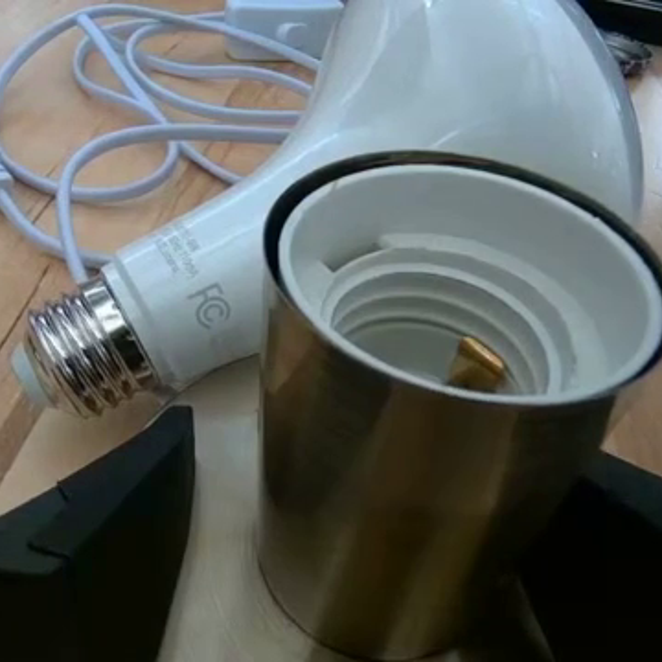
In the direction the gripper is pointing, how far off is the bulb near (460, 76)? Roughly 1.2 inches.
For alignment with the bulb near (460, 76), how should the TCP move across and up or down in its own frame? Right 0.9 inches, then up 2.5 inches.
